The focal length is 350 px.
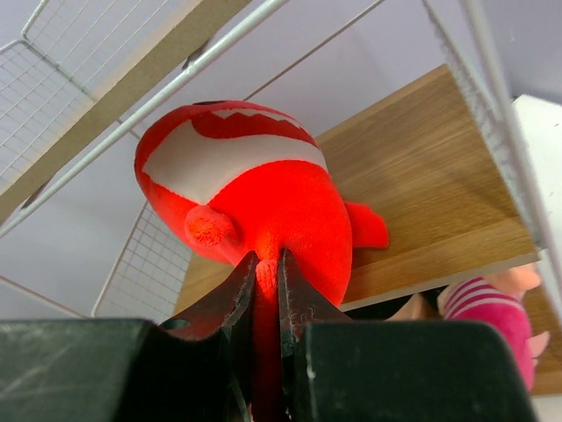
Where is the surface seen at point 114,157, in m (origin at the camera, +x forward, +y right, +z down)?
(0.464, -0.226, -0.075)

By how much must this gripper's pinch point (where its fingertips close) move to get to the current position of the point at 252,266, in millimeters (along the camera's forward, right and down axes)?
(-30, -5, -1)

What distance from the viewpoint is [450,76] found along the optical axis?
26.2cm

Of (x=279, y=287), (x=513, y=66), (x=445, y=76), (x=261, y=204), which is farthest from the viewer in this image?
(x=513, y=66)

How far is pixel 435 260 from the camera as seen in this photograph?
18.2 cm

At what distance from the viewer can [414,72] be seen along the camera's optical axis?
0.506 m

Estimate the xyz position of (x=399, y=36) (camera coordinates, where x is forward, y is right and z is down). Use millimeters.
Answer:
(475, 161, -244)

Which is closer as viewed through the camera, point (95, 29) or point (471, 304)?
point (471, 304)

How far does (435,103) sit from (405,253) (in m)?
0.127

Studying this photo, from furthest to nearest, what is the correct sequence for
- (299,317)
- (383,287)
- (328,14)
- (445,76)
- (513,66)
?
(513,66), (328,14), (445,76), (383,287), (299,317)

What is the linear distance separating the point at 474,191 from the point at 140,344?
200 millimetres

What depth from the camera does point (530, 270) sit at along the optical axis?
27.5cm

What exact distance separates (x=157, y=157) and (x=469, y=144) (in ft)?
0.601

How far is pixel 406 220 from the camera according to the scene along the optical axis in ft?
0.688

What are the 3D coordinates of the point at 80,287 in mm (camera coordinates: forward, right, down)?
(552, -325, 118)

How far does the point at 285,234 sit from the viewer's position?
0.469 ft

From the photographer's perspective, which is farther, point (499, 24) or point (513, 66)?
point (513, 66)

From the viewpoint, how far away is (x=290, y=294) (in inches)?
3.67

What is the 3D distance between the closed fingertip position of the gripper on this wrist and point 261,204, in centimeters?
2.4

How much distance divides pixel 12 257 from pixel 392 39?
0.616 metres

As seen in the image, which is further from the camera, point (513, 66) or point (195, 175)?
point (513, 66)

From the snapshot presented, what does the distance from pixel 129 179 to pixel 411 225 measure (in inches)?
16.04

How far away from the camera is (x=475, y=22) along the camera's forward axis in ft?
0.307

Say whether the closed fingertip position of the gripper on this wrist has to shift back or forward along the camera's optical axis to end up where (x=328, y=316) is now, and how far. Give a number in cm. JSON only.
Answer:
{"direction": "back", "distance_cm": 7.1}

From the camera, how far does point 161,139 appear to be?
0.178 m

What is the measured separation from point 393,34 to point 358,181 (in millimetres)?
322

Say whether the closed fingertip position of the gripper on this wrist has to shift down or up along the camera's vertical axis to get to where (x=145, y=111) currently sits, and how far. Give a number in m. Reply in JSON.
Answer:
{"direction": "up", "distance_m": 0.056}
